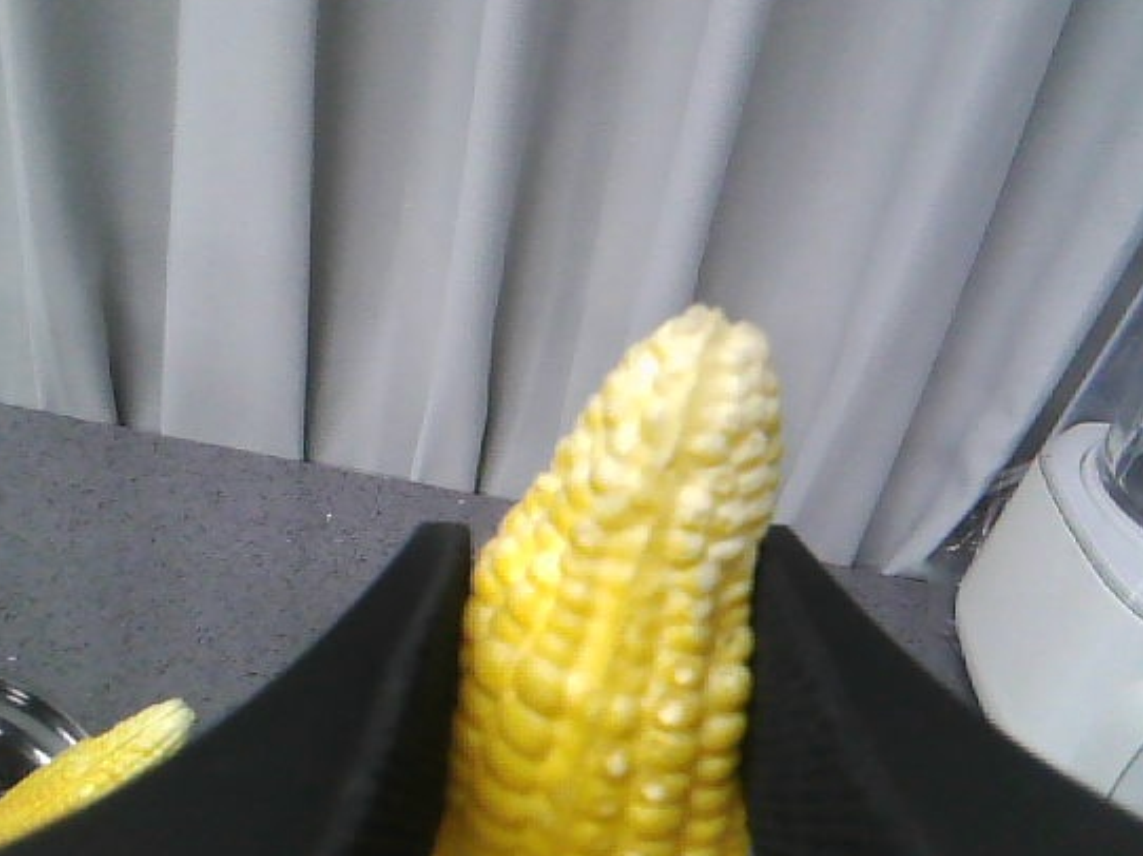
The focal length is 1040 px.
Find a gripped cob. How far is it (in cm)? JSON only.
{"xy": [618, 545], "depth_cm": 10.2}
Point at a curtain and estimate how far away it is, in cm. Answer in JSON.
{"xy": [249, 123], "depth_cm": 60.1}
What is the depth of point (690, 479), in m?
0.103
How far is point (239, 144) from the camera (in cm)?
60.7
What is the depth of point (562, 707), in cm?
10.0
